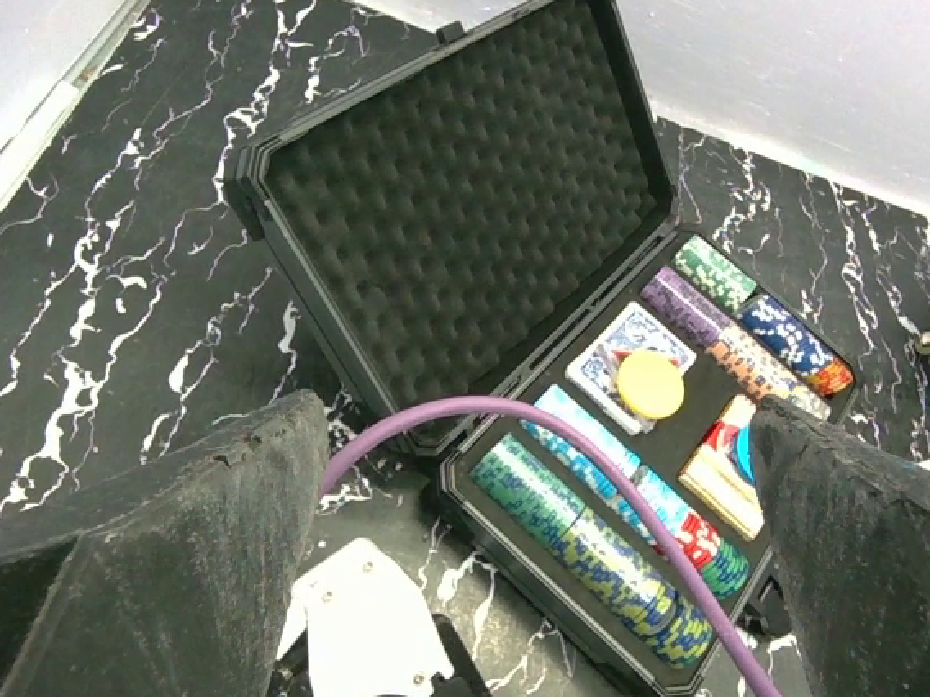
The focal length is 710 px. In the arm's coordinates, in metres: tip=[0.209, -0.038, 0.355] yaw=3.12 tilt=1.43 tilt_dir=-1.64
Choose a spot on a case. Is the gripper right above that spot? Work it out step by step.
Case: at (455, 203)
Where the gripper would land: (351, 634)
Offset right in the picture ≈ 0.020 m
Offset up in the picture ≈ 0.253 m
Picture right, in the arm's axes = (cos(yaw), sin(yaw)) = (cos(3.12), sin(3.12)) = (-1.000, 0.022)
Picture up, in the arm's axes = (-sin(yaw), cos(yaw)) = (-0.022, -1.000)
Move = offset right * picture right + offset up * picture up = 0.020 * (-1.000, 0.022) + 0.253 * (-0.022, -1.000) = (-0.026, -0.253) m
New position = tip + move = (0.209, -0.038) + (-0.026, -0.253) = (0.183, -0.291) m
Distance to move = sqrt((-0.026)^2 + (-0.253)^2) = 0.254 m
Lined up (within 0.02 m)? 0.254 >= 0.02, so no
